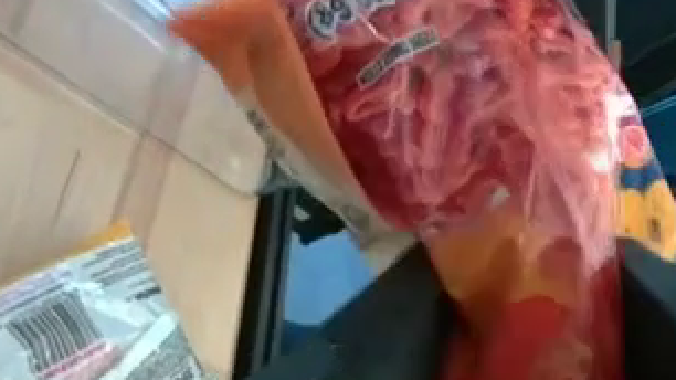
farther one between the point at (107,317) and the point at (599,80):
The point at (107,317).
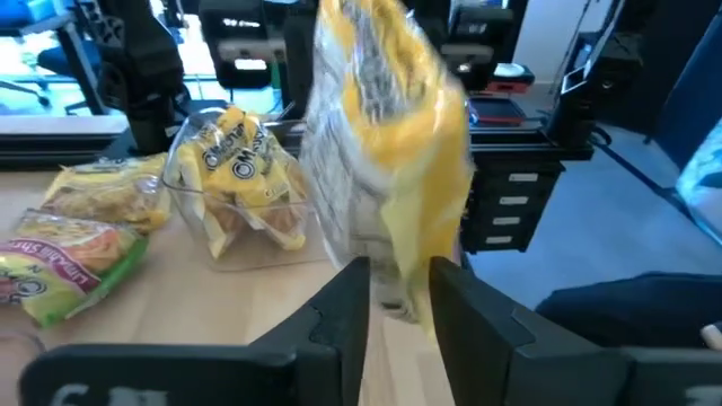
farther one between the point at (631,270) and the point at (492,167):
The point at (631,270).
